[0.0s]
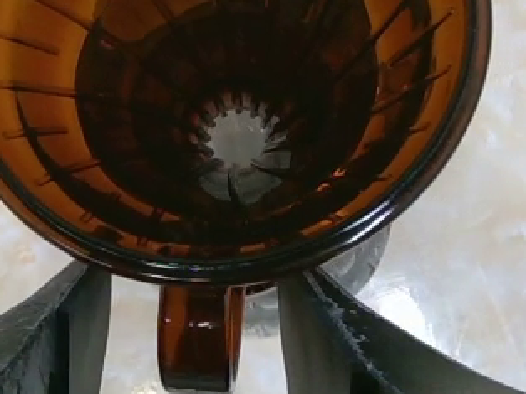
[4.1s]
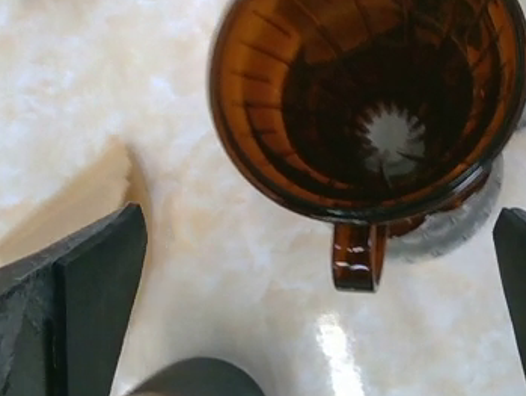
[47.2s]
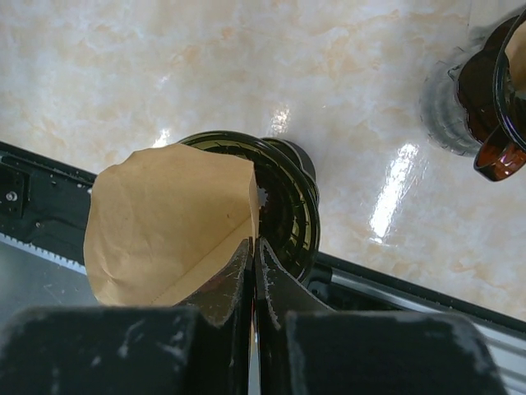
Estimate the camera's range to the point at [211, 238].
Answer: 0.154 metres
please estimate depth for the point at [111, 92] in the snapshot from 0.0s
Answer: 0.162 metres
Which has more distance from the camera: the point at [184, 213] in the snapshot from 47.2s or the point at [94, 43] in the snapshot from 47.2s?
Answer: the point at [94, 43] in the snapshot from 47.2s
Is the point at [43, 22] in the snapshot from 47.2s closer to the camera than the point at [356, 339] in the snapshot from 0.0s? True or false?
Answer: false
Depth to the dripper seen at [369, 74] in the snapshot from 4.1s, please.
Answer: 0.238 metres
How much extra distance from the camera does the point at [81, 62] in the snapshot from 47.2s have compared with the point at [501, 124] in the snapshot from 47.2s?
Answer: 0.220 metres
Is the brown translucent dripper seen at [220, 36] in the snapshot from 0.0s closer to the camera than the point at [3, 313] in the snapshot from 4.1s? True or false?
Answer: false
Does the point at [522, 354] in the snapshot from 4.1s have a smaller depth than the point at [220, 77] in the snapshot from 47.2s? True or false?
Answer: true
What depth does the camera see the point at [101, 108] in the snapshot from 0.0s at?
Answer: 0.158 metres
